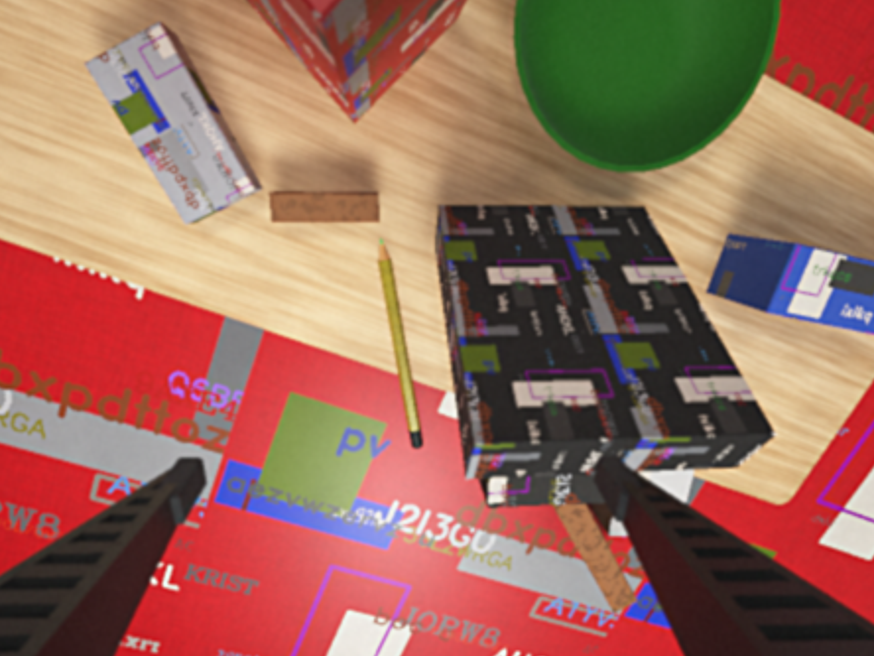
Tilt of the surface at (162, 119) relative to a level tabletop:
0 degrees
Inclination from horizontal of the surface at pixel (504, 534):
0 degrees
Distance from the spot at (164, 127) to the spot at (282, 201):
6 cm
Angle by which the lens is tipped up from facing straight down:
17 degrees
